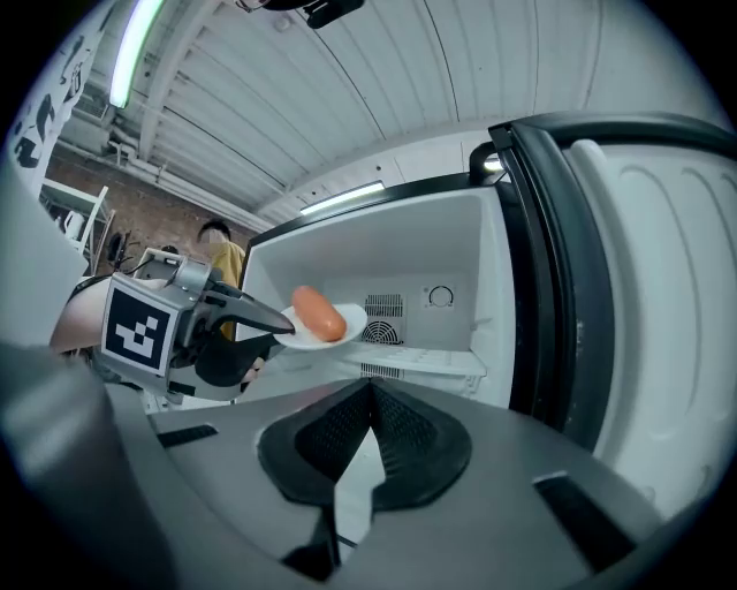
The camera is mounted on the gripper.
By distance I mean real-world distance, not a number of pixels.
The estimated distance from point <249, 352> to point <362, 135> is 203.3 centimeters.
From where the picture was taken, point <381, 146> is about 140.6 centimeters away.
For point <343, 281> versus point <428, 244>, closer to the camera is point <428, 244>.
